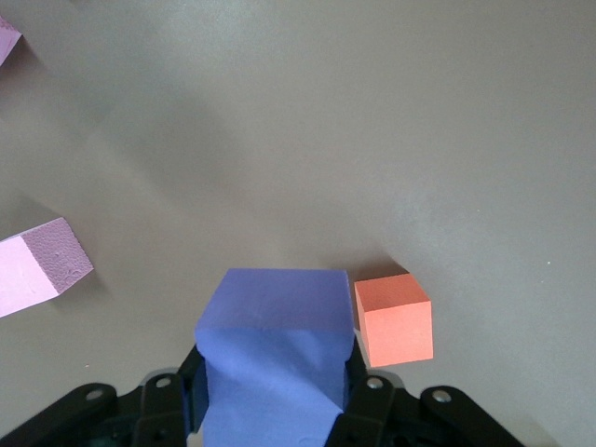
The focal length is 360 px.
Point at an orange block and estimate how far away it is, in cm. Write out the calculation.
Pixel: (395, 318)
Opposite edges: (389, 277), (402, 362)
Size in the image = √((402 - 389)² + (362 - 277)²) = 86 px
Real size ≈ 8.2 cm
Distance = focal length · real size / size in the image = 360 · 8.2 / 86 = 34.3 cm
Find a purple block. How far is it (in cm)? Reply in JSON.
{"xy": [48, 262], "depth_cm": 31.4}
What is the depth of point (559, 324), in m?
0.399
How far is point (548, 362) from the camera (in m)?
0.413
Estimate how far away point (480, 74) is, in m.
0.324
